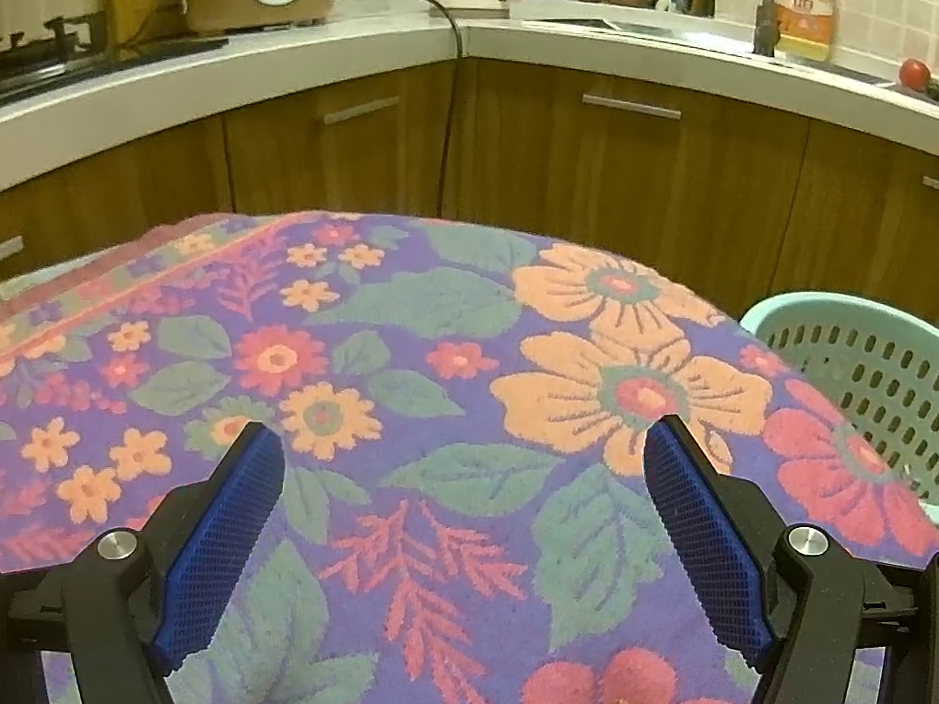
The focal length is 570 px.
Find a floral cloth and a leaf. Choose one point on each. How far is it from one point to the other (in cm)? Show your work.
Floral cloth: at (467, 641), depth ≈ 14.5 cm
Leaf: at (477, 479), depth ≈ 20.2 cm
Difference across the image ≈ 3.4 cm
Depth difference = 20.2 − 14.5 = 5.7 cm
Straight-line distance = √(difference across the image² + depth difference²) = √(3.4² + 5.7²) = 6.6 cm
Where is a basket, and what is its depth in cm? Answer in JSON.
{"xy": [918, 396], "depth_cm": 38.9}
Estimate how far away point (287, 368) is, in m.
0.254
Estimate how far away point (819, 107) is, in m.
0.606
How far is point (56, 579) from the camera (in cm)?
6.1
